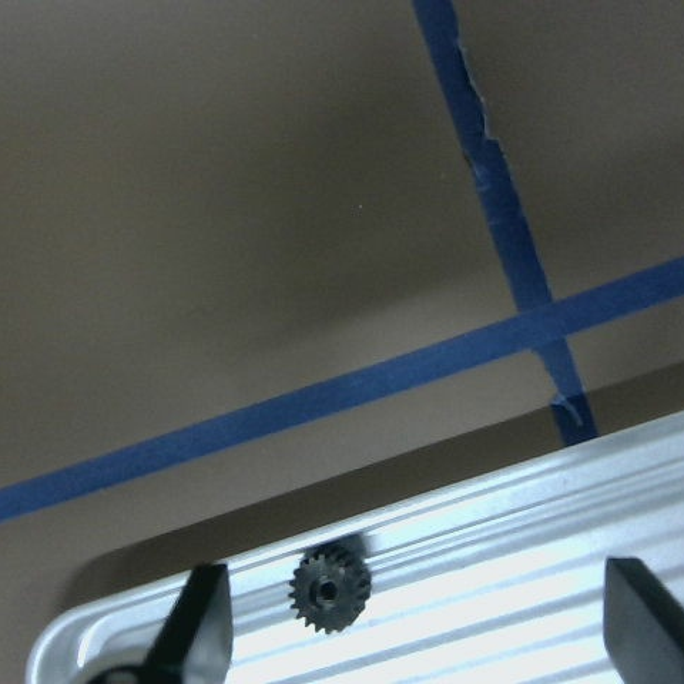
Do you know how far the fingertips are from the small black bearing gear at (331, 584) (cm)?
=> Approximately 3.4 cm
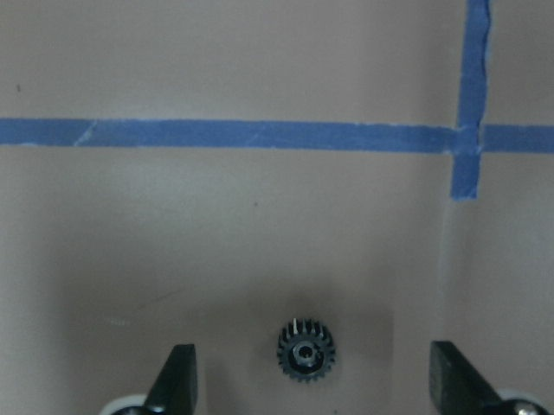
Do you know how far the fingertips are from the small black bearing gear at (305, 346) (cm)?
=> Approximately 1.2 cm
